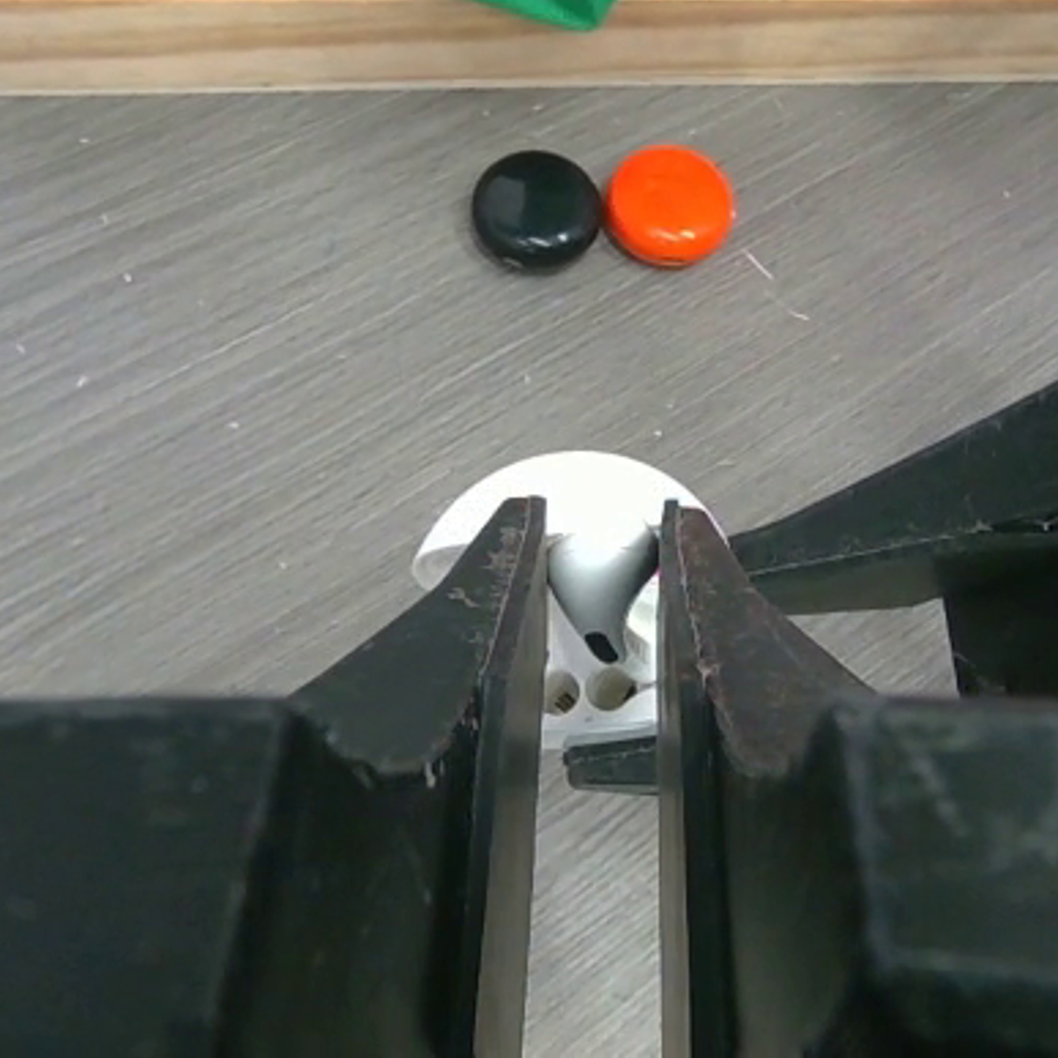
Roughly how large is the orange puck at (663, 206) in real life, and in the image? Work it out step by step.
Actual size ≈ 4.9 cm
Edges: (605, 206), (734, 206)
Size in pixels = 734 - 605 = 129 px
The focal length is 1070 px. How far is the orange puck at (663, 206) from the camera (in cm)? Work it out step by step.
Distance from the camera = focal length × actual size / size in pixels = 1070 × 4.9 / 129 = 40.6 cm
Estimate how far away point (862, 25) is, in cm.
43.7
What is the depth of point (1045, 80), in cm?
48.8
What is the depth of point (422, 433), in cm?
37.4
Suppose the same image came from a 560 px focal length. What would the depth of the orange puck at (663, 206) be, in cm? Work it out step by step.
Distance from the camera = focal length × actual size / size in pixels = 560 × 4.9 / 129 = 21.3 cm
